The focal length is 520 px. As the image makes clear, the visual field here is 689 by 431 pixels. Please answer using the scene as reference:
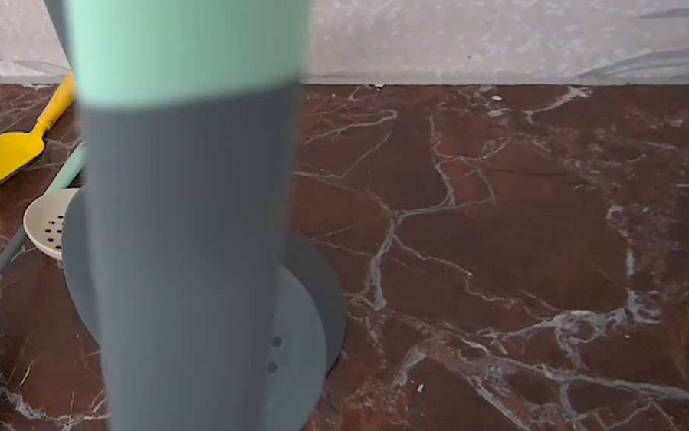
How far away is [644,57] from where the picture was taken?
566 mm

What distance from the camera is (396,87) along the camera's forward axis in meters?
0.549

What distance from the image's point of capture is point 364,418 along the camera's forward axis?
0.379 metres

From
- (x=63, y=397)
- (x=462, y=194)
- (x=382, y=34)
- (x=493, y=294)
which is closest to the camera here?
(x=63, y=397)

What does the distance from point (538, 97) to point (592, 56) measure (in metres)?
0.071

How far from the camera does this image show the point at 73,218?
274mm

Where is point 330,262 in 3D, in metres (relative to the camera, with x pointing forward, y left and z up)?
(0.434, 0.015, -0.034)

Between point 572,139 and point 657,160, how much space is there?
56mm

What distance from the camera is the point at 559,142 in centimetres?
51.2

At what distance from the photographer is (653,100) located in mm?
538

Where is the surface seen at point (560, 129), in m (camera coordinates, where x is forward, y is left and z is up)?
(0.521, -0.174, 0.073)

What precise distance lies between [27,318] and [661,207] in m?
0.503

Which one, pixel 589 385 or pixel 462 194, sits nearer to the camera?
pixel 589 385

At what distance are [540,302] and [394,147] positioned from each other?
0.160m

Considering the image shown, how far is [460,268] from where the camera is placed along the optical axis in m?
0.444

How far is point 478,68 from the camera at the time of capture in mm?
576

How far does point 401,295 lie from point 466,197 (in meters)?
0.103

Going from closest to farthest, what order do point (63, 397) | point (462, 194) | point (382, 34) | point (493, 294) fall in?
point (63, 397), point (493, 294), point (462, 194), point (382, 34)

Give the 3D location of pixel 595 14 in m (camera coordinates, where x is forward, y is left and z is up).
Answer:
(0.533, -0.209, 0.169)

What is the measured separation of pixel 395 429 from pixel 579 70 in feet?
1.236

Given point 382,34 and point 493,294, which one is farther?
point 382,34

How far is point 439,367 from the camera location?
402 mm
